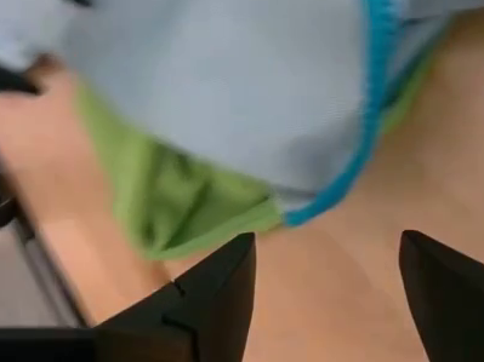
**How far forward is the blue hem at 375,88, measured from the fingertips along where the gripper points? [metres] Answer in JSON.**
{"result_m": 0.023}

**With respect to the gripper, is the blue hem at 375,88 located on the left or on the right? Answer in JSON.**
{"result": "right"}

